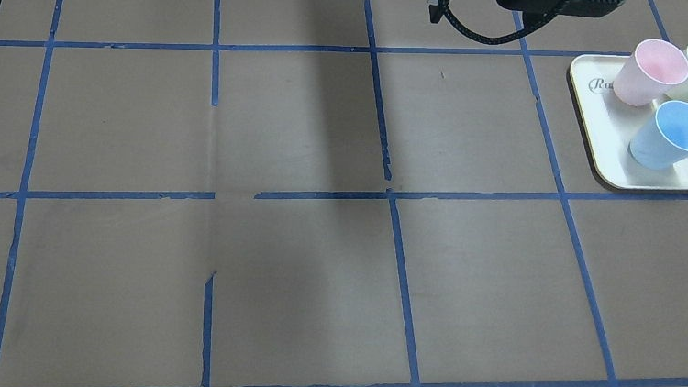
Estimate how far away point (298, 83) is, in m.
0.94
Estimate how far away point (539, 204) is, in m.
0.87
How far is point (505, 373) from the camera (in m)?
0.76
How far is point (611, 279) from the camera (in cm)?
82.2
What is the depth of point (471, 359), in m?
0.76
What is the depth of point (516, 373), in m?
0.76
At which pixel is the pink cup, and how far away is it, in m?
(655, 64), 0.934 m
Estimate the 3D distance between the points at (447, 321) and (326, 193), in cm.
21.7
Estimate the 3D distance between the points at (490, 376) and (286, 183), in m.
0.34
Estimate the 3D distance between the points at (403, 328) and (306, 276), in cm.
13.1
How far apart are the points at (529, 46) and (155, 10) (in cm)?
58.6
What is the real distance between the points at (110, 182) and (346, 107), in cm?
35.0
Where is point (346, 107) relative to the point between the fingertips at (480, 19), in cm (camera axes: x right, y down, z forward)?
-9.0, 8.9, 31.3
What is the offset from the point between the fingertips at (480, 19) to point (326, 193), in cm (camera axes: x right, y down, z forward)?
-12.7, 20.5, 24.1
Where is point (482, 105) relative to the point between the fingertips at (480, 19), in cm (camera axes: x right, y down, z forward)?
11.3, 8.5, 32.3
